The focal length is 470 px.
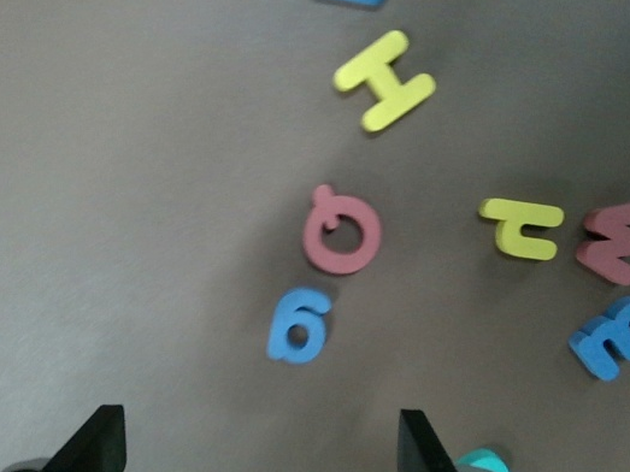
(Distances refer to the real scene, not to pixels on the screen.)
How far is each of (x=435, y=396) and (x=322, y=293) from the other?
0.073 meters

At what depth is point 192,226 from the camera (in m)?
0.201

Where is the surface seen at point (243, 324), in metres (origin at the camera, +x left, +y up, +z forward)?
(0.032, -0.040, 0.206)

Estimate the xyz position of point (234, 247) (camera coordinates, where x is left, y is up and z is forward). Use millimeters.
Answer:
(35, -5, 203)

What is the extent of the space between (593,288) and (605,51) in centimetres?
10.0

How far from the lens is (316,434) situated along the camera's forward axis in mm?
213

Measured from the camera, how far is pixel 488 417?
21.6 cm

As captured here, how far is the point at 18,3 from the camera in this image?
7.41 inches

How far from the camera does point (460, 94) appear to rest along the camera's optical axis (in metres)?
0.201

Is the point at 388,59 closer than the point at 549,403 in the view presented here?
Yes

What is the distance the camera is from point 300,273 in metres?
0.205

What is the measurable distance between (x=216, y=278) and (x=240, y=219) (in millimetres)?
28

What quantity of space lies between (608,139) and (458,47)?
0.076 meters

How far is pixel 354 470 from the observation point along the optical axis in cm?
21.6

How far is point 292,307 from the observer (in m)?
0.200

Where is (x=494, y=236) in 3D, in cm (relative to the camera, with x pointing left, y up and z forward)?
(-7.8, 0.0, 20.7)

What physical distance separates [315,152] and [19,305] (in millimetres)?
148

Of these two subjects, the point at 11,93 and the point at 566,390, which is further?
the point at 566,390

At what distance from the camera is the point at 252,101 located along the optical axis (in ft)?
0.646

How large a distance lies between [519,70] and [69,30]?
188mm
